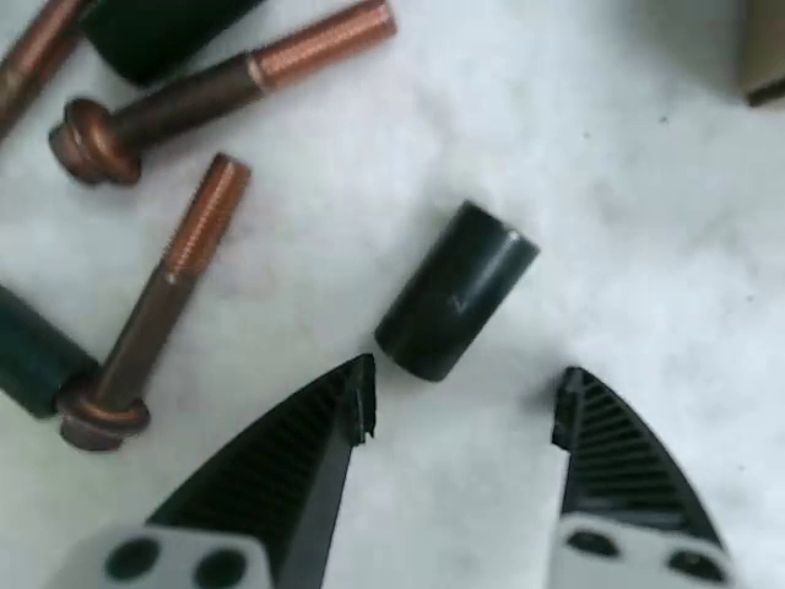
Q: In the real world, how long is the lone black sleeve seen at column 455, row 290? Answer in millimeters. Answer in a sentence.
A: The span of the lone black sleeve seen at column 455, row 290 along its longest direction is 38 millimeters.
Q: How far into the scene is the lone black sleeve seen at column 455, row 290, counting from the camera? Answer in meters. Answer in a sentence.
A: The z-distance from the camera to the lone black sleeve seen at column 455, row 290 is 0.117 meters.
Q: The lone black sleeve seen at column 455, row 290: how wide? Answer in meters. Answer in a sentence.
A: A grasp on the lone black sleeve seen at column 455, row 290 requires a jaw opening of about 0.019 meters.
